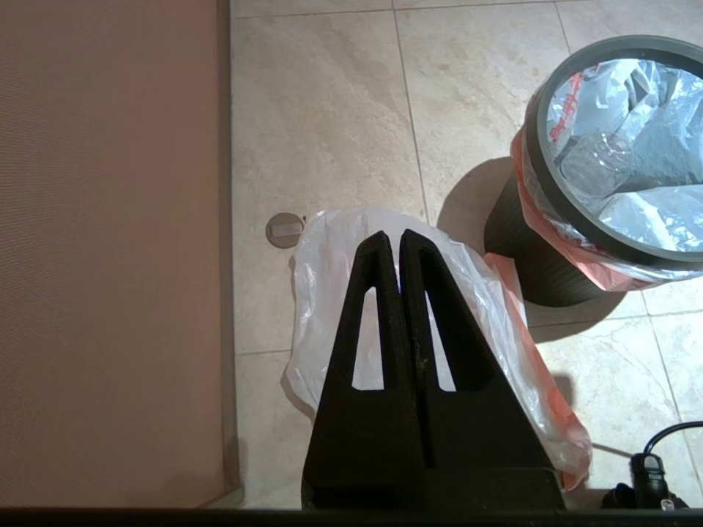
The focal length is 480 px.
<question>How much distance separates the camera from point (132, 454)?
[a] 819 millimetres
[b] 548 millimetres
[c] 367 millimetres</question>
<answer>[c]</answer>
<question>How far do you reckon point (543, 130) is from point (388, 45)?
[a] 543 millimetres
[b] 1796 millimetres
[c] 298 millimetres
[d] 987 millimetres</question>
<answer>[a]</answer>
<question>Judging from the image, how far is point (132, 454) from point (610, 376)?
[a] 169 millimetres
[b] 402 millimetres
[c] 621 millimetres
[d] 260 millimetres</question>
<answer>[c]</answer>
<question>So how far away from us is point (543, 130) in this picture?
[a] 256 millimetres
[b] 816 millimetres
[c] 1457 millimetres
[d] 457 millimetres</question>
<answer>[d]</answer>
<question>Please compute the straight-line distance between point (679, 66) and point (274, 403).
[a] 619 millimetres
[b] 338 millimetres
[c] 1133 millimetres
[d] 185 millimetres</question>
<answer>[a]</answer>
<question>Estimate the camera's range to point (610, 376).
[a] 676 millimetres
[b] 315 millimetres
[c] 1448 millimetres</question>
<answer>[a]</answer>
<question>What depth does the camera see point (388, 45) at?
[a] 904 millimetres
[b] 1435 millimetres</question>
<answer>[a]</answer>
